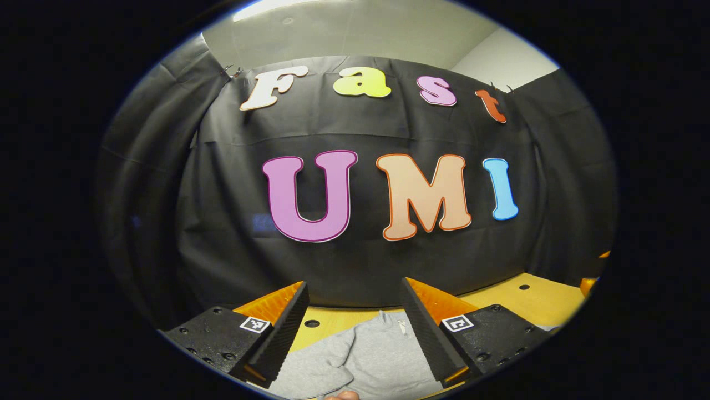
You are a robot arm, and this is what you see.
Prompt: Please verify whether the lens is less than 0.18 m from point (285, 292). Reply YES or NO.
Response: YES

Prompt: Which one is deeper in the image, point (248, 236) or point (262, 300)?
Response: Farther: point (248, 236)

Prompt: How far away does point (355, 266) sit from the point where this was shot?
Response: Approximately 0.555 m.

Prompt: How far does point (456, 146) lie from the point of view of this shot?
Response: It's roughly 0.576 m from the lens.

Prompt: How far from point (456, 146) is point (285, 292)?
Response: roughly 0.720 m

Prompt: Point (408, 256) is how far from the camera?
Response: Estimated at 0.543 m.

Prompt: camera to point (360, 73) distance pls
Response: 0.618 m.

